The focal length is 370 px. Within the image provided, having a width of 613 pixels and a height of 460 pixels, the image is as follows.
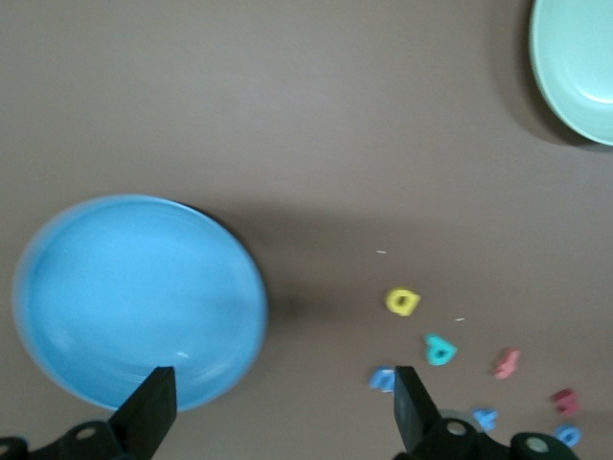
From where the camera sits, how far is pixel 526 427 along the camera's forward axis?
1.335ft

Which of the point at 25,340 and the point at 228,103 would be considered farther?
the point at 25,340

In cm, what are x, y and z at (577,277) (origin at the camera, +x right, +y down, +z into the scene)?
(27.2, 4.4, 37.4)

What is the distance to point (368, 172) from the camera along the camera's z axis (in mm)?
330

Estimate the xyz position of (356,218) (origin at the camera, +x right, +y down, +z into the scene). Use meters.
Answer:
(0.043, -0.014, 0.338)

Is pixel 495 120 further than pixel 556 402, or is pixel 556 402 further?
pixel 556 402

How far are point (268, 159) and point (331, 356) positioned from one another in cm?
19.9

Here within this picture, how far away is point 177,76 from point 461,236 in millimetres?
287

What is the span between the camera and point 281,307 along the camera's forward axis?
34.9 cm

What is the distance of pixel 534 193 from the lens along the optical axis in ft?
1.15

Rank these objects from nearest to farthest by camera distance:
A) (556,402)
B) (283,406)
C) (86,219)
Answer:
(86,219), (283,406), (556,402)

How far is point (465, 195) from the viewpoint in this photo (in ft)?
1.13

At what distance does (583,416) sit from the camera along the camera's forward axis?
0.41 meters

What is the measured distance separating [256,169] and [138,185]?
10.0cm

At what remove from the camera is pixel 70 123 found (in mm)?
297

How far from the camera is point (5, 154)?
29.8 cm

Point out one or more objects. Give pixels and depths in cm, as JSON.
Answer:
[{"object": "blue plate", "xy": [139, 297], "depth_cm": 32.8}]

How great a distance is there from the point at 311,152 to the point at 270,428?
0.910 feet
